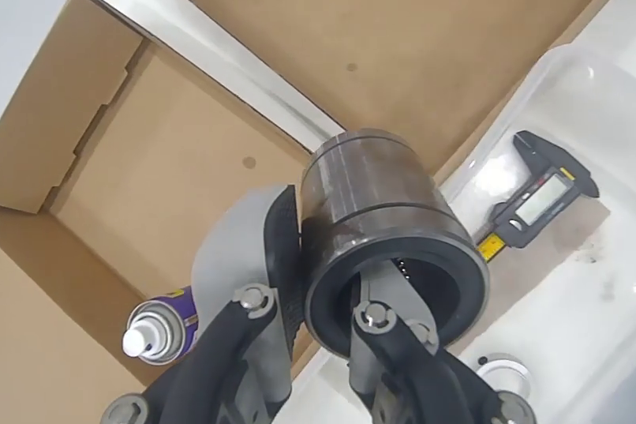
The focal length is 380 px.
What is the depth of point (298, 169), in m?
0.323
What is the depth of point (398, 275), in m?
0.109
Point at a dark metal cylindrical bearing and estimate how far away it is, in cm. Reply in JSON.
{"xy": [383, 211], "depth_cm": 10.9}
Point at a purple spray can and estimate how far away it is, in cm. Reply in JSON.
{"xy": [162, 328], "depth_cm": 24.0}
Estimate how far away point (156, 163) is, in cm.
35.1
